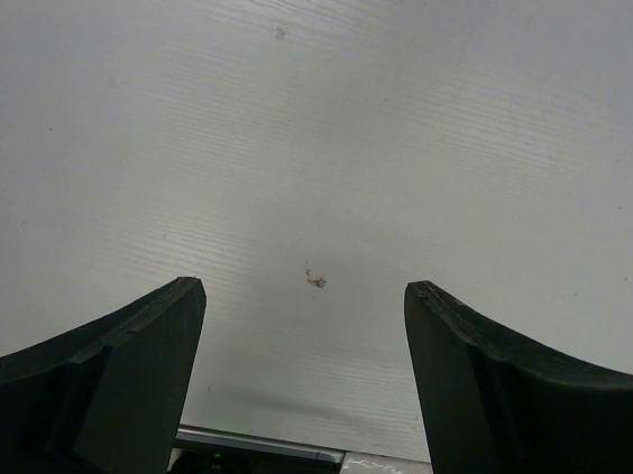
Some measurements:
Query: Range to the point at 393,461? Tell me briefly.
Result: Roughly 35.7 centimeters.
Query: Quick one: depth of the small stain @ 315,280? Answer in a sentence.
Result: It's about 30.7 centimeters away.
Query: If I'm looking through this camera, how far away is the point at 25,295? Answer in a sentence.
Result: Its depth is about 29.3 centimeters.
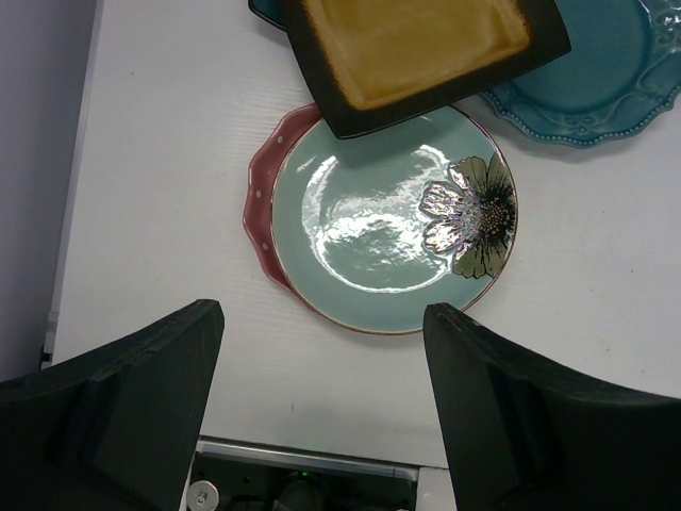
Query: Range to the pink dotted plate @ 259,208? Tell me briefly.
Result: Roughly 35.1 centimeters.
Query: Quick one: depth of the point at 491,23? Answer in a sentence.
Result: It's about 32.1 centimeters away.
Query: If I'm looking through this camera, how far away is the point at 117,254? Answer in a sentence.
Result: Its depth is about 38.1 centimeters.
